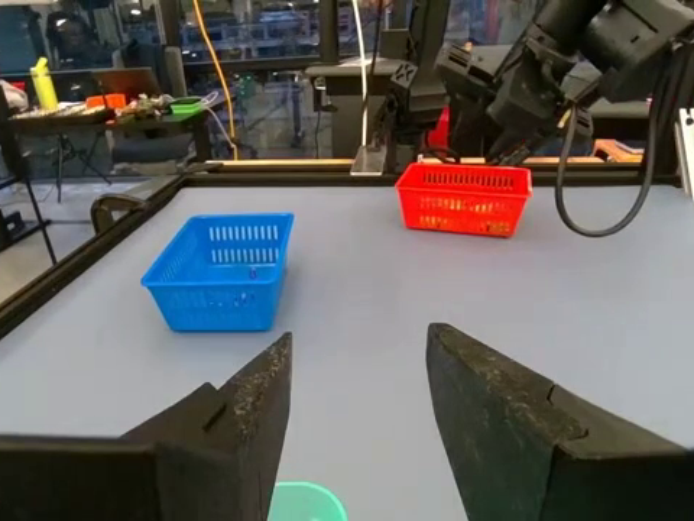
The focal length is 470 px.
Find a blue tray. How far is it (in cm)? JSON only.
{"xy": [207, 269], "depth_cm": 50.5}
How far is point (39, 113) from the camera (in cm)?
204.3
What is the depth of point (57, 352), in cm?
39.7
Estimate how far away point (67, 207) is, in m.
3.176
